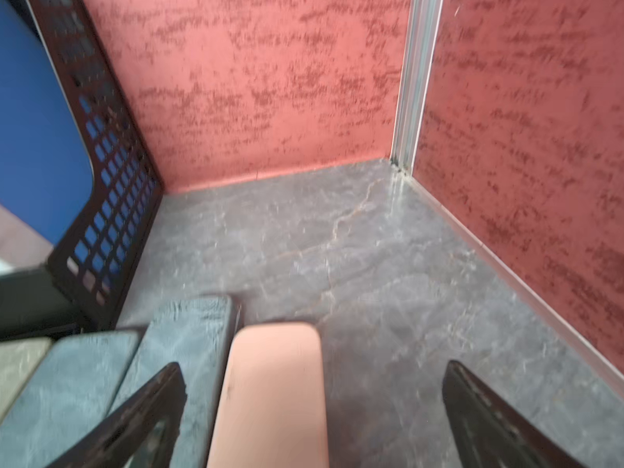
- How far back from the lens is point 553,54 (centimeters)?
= 24.8
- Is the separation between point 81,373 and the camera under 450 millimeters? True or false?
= true
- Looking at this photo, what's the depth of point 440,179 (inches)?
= 17.3
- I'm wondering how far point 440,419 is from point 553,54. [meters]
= 0.319
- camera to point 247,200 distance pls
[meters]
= 0.412
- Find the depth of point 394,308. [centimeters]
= 25.4
